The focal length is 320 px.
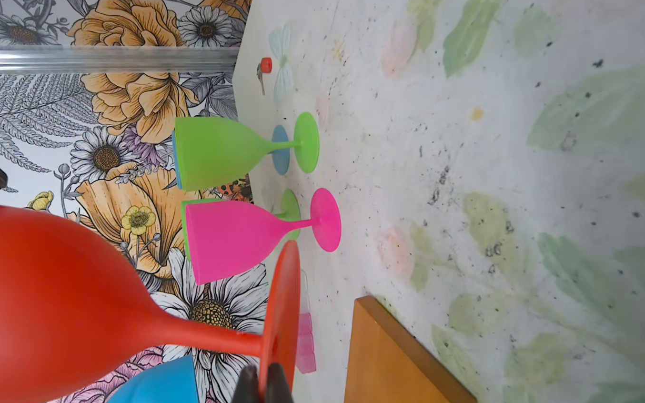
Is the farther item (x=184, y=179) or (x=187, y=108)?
(x=187, y=108)

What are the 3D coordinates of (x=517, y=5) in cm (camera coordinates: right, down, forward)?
(10.1, -9.8, 19.4)

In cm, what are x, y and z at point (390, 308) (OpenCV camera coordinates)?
(6.0, 9.4, 31.6)

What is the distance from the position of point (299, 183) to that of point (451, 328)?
0.273 metres

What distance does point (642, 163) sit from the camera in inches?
6.33

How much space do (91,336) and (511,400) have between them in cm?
24.0

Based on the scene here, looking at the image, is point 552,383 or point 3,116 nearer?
point 552,383

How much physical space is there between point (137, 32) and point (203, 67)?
160 mm

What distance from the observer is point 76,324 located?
10.3 cm

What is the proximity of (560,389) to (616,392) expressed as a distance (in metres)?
0.025

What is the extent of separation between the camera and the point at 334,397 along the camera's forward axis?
0.444 meters

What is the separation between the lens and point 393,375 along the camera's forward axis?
0.288 m

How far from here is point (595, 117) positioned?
0.564ft

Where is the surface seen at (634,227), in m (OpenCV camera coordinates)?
(0.130, 0.011, 0.165)

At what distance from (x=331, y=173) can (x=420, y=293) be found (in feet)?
0.527

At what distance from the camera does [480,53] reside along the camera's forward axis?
21.4 centimetres

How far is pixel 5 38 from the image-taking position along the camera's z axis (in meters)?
0.536

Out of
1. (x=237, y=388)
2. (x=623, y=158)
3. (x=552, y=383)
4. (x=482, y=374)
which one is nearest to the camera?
(x=237, y=388)

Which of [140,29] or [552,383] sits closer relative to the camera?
[552,383]

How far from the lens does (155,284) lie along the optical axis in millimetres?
594

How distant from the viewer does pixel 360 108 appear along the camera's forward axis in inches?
12.72

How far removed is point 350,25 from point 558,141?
21.0cm

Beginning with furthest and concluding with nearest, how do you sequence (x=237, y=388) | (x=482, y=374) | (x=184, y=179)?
1. (x=184, y=179)
2. (x=482, y=374)
3. (x=237, y=388)
